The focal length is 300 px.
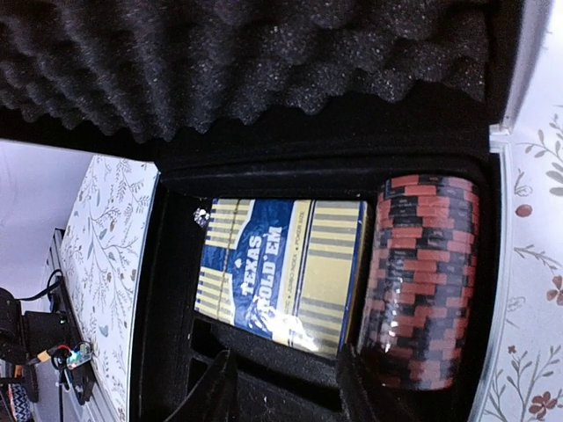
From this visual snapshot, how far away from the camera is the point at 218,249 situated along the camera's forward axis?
15.6 cm

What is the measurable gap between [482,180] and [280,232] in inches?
3.43

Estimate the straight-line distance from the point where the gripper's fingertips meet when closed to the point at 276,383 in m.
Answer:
0.052

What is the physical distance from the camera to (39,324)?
0.270 metres

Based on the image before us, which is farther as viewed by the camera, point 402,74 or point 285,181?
point 285,181

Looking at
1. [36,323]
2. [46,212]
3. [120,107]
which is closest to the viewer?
[120,107]

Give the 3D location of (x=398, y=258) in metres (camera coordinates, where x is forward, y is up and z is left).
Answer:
(0.088, -0.015, -0.036)

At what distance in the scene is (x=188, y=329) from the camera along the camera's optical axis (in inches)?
7.25

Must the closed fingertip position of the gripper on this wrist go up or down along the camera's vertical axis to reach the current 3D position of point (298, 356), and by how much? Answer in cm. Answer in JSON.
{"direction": "down", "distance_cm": 2.1}

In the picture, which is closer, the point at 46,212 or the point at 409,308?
the point at 409,308

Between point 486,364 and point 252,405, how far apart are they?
0.409ft

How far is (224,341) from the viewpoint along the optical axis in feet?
0.543

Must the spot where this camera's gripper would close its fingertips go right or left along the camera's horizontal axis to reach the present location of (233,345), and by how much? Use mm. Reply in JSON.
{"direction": "left", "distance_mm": 30}

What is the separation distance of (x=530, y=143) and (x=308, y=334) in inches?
5.20

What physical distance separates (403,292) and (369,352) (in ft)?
0.077

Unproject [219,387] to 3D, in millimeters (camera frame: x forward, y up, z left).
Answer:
(76, -52, 19)

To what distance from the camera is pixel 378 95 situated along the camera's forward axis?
10.0cm

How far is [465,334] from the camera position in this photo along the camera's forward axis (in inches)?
3.20

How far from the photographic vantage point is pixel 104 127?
148 millimetres

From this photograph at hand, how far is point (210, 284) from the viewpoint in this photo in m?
0.154

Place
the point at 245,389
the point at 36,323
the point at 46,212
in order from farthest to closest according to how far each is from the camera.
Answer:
the point at 46,212, the point at 36,323, the point at 245,389

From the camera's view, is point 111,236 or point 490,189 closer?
point 490,189

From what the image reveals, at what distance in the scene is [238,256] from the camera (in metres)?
0.147

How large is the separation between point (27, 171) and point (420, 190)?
0.547m

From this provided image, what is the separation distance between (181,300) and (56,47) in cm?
17.0

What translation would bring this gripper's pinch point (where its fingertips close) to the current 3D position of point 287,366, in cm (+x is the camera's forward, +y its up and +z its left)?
(4.6, -2.8, -0.1)

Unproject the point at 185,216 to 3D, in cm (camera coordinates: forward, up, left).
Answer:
(20.1, -0.5, 6.8)
